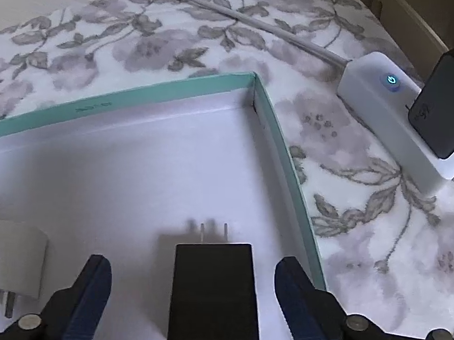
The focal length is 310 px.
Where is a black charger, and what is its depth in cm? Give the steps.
Position in the image: (214, 295)
Endpoints: (170, 295), (256, 295)
Size in the image = 256 - 170 = 86 px
Actual size ≈ 3.9 cm
Distance = focal length * actual size / size in the image = 310 * 3.9 / 86 = 14.1 cm
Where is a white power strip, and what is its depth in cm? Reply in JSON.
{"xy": [401, 124], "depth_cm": 17.5}
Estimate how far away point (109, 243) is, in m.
0.182
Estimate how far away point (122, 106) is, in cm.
21.3
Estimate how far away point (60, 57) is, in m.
0.279
